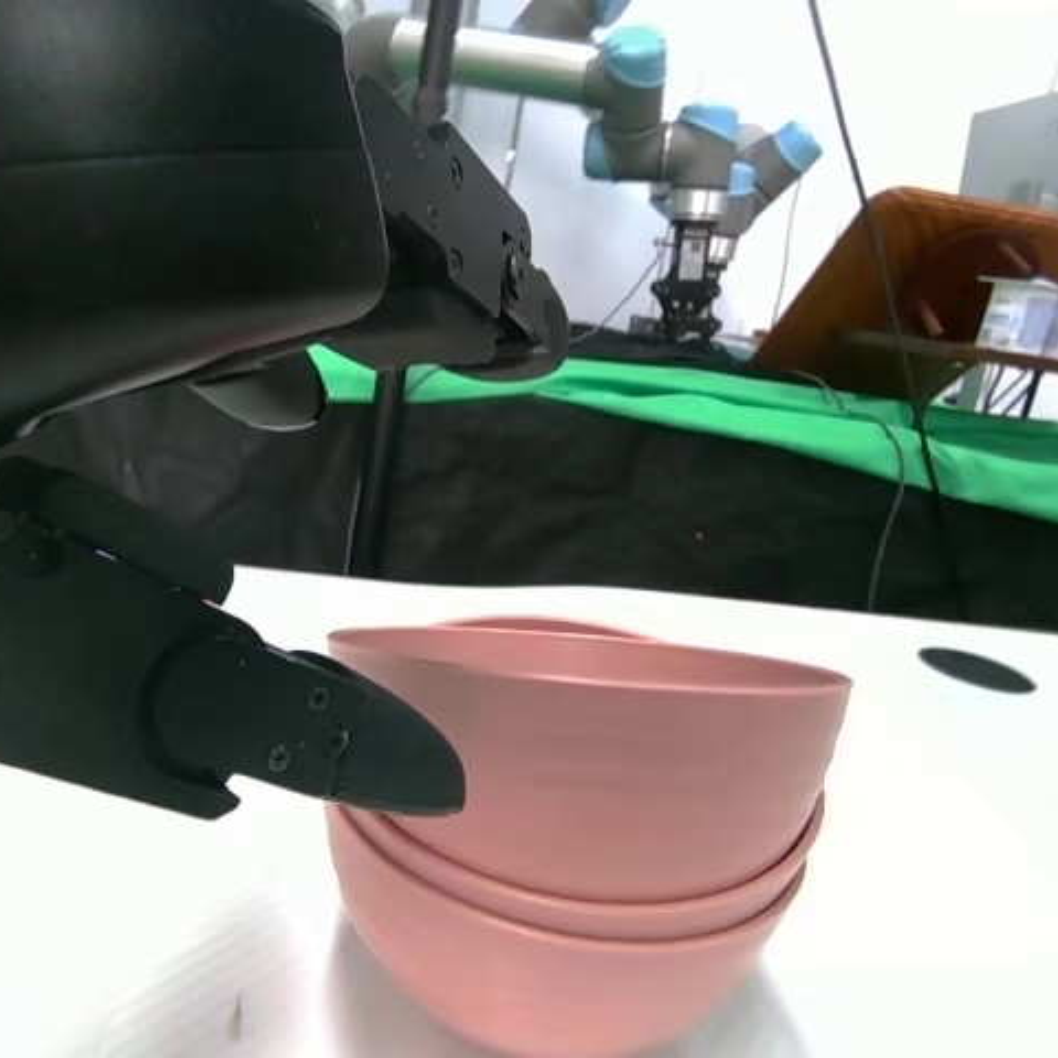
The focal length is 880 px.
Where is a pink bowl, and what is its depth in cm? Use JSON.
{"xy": [532, 992], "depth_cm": 16.8}
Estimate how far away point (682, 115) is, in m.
1.08
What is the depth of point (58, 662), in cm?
9.1
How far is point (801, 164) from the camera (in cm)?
127.1
